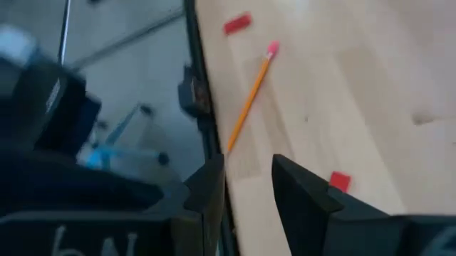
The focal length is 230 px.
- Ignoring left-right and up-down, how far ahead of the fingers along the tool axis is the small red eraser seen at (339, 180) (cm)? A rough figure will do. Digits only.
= 13
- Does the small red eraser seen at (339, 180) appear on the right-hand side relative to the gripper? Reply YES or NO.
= YES
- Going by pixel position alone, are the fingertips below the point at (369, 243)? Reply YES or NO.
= NO
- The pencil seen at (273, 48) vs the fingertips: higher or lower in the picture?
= higher
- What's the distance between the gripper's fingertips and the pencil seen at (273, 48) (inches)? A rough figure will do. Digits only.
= 12
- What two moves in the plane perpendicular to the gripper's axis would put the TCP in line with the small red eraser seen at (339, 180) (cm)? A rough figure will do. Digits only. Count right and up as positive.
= [12, -10]
